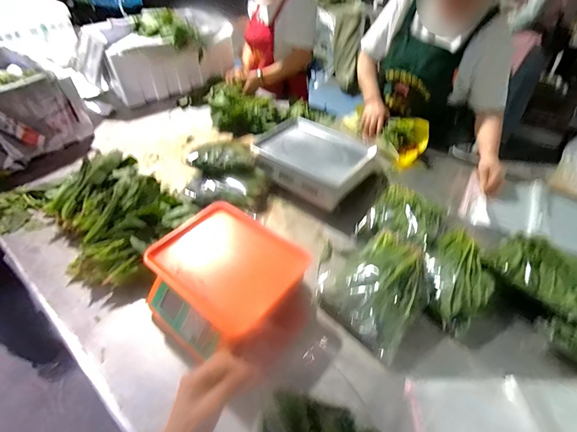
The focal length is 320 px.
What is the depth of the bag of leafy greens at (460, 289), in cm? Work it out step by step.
Opposite edges: (458, 227), (458, 337)
Real size ≈ 25.0 cm
Apparent size = 337 - 227 = 110 px
Distance from the camera = focal length × real size / apparent size = 320 × 25.0 / 110 = 72.7 cm
